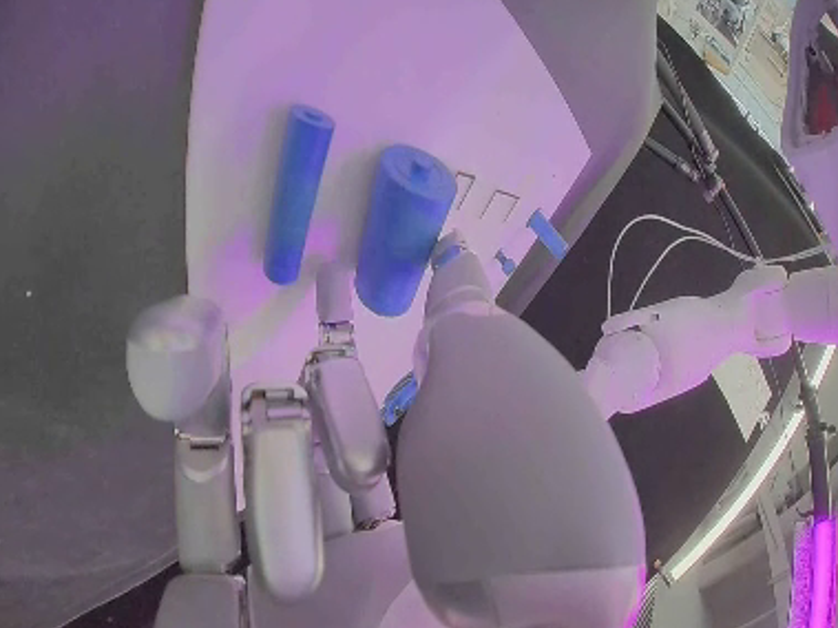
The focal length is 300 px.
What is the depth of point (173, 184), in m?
0.07
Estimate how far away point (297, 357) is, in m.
0.17
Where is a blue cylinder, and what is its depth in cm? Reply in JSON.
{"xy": [310, 131], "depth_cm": 7.2}
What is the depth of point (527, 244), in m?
0.33
